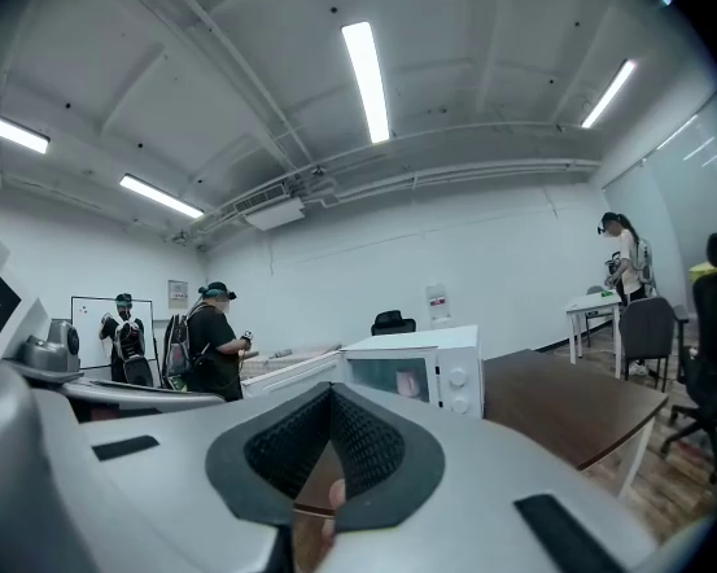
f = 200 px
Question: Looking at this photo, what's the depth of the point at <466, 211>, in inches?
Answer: 109.9 in

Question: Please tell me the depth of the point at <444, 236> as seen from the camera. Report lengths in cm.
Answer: 281.2 cm

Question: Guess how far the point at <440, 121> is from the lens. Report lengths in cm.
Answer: 248.6 cm

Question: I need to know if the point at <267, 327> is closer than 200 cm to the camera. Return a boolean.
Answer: false

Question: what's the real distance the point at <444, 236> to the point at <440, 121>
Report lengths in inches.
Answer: 73.3 in

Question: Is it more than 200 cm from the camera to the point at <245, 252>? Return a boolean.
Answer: true

